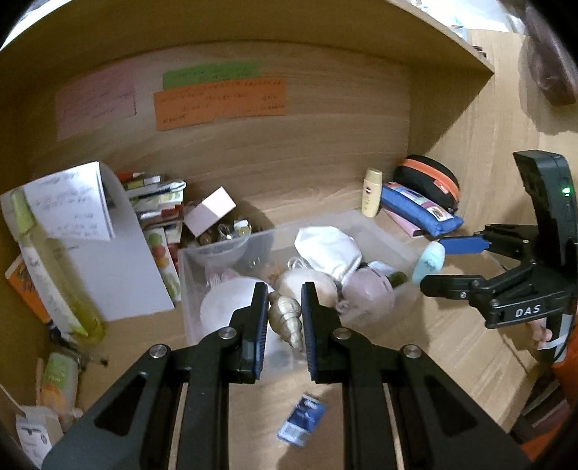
Of the point at (324, 238) and the small spiral shell near (284, 319), the camera is farther from the point at (324, 238).
The range from the camera to the point at (361, 42) is 10.5 in.
Measured point to point, the small spiral shell near (284, 319) and the point at (361, 42) are 16.2 in apart.
The depth of the point at (388, 324) is 9.6 in.
The depth of the point at (165, 92) is 9.7 in.
